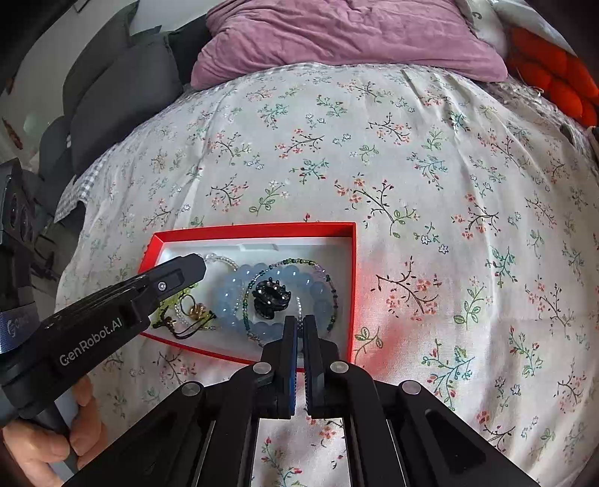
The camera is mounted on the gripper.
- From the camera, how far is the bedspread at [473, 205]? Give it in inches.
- About 6.9 in.
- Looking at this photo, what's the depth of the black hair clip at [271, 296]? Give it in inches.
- I'd estimate 5.6 in.
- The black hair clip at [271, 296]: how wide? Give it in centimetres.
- That'd be about 2.5 cm.
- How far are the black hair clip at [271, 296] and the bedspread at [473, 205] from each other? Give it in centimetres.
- About 20.6 cm, straight-line.
